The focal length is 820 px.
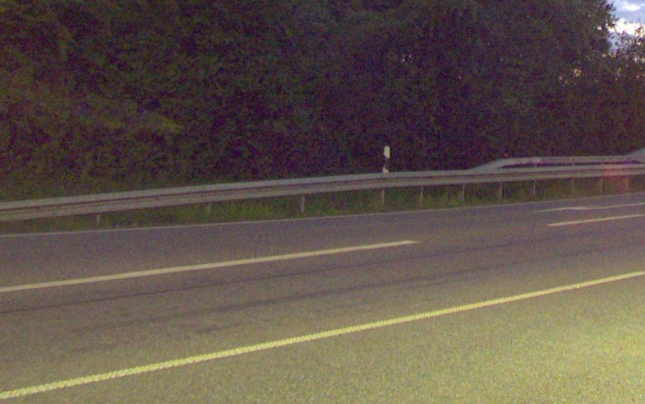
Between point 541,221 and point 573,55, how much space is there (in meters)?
15.7

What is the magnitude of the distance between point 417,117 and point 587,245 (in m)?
12.1

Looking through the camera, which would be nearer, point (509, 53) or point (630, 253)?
point (630, 253)

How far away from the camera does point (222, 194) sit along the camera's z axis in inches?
603

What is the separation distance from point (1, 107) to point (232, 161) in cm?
612

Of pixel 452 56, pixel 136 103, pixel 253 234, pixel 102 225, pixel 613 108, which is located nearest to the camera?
pixel 253 234

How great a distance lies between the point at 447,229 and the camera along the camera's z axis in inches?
500

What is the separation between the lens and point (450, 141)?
23.4 meters

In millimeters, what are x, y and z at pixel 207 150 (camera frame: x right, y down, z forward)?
(-2680, -1160, 19378)

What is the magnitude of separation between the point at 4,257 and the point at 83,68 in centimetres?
956

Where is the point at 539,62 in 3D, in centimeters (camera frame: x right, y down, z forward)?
(689, -421, 2514)

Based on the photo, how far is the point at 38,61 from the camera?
17991 mm

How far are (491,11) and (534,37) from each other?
2.06 meters

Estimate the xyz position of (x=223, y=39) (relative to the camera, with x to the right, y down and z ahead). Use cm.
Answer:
(-234, -373, 1946)

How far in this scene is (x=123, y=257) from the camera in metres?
10.1

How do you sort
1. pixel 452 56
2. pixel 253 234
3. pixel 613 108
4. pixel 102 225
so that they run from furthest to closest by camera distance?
pixel 613 108 → pixel 452 56 → pixel 102 225 → pixel 253 234

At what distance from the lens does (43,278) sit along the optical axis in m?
8.82

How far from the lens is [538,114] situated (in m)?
25.7

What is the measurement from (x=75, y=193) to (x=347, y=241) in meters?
7.91

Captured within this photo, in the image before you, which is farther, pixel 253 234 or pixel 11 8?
pixel 11 8

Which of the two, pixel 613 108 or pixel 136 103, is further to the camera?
pixel 613 108

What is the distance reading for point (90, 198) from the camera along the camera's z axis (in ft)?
46.5

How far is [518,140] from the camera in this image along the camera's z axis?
85.1ft
